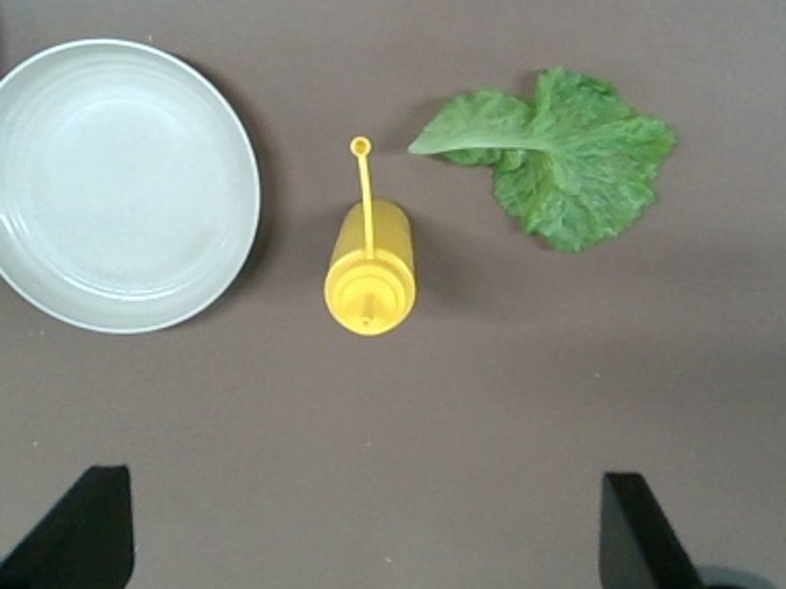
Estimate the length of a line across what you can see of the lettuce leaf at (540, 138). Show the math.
Actual size ≈ 14.1 cm
Edges: (473, 91), (643, 211)
Size in the image = √((643 - 473)² + (211 - 91)²) = 208 px
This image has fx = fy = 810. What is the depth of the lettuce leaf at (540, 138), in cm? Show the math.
Depth = focal length × actual size / size in the image = 810 × 14.1 / 208 = 54.9 cm
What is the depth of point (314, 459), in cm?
59.4
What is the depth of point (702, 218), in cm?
55.6
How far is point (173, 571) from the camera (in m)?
0.613
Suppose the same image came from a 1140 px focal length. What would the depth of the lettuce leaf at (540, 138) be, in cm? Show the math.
Depth = focal length × actual size / size in the image = 1140 × 14.1 / 208 = 77.3 cm
